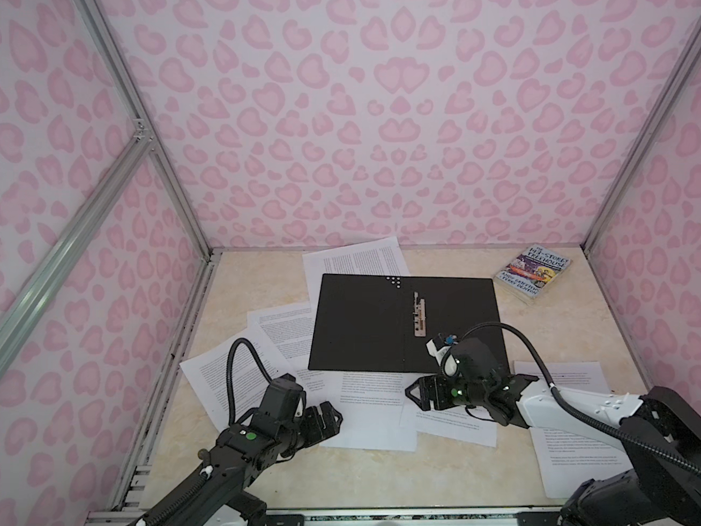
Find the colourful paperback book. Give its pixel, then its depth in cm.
(533, 270), 114.7 cm
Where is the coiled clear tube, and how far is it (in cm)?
(384, 525), 78.5 cm
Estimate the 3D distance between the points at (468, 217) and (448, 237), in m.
0.091
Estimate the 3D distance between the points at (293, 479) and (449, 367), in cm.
38.8
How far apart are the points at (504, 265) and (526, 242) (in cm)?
14.9
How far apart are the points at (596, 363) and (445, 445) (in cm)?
43.3
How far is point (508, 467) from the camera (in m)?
0.830
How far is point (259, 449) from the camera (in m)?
0.598
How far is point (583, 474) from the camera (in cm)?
81.4
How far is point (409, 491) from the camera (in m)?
0.804
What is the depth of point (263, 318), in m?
1.079
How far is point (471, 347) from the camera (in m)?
0.715
